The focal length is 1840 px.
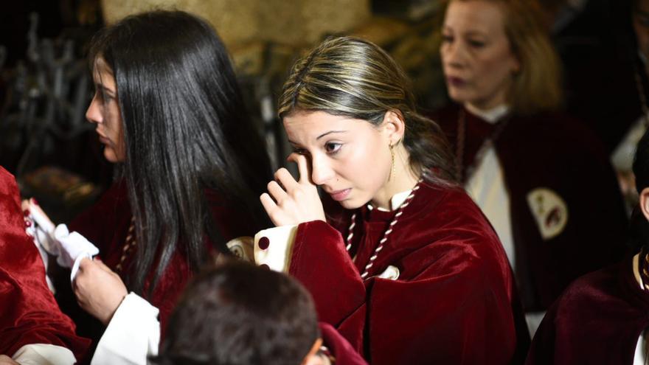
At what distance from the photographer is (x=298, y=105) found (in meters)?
4.05

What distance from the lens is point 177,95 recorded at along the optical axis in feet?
14.9

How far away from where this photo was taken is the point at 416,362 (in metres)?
3.95

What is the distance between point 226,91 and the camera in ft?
15.6

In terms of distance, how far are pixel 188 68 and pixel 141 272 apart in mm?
522

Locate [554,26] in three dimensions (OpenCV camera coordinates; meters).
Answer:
(1.04, -0.71, 8.32)

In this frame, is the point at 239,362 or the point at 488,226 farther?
the point at 488,226

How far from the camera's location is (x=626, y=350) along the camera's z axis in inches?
142

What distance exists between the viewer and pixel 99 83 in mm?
4562

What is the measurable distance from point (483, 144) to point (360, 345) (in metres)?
2.40

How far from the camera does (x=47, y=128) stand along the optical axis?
731cm

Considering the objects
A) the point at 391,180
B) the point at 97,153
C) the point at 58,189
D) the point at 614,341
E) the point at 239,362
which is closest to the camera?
the point at 239,362

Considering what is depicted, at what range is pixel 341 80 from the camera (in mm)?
4016

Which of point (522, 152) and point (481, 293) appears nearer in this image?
point (481, 293)

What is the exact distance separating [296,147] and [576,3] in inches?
176

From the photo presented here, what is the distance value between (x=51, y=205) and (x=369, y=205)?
2.35 m

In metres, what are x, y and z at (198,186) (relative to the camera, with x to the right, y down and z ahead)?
(-0.31, 0.01, 4.56)

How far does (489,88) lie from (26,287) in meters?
2.65

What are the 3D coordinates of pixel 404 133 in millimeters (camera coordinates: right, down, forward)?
(187, -116, 4305)

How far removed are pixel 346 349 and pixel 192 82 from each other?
139 cm

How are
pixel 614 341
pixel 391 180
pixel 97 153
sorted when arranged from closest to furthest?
pixel 614 341, pixel 391 180, pixel 97 153

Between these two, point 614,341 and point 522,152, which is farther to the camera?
point 522,152

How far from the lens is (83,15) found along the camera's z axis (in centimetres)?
745
